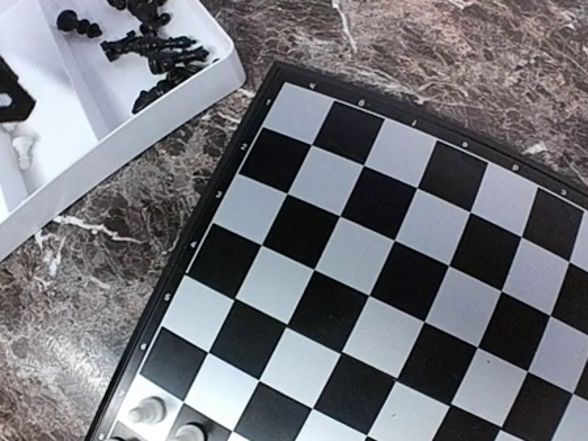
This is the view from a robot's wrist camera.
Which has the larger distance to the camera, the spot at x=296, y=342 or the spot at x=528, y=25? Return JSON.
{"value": "spot at x=528, y=25"}
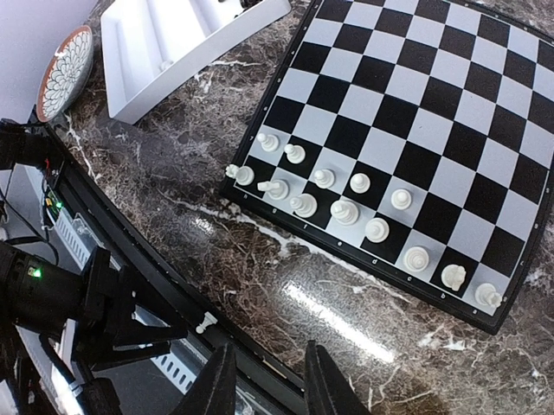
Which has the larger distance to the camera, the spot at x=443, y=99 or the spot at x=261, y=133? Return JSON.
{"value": "spot at x=261, y=133"}
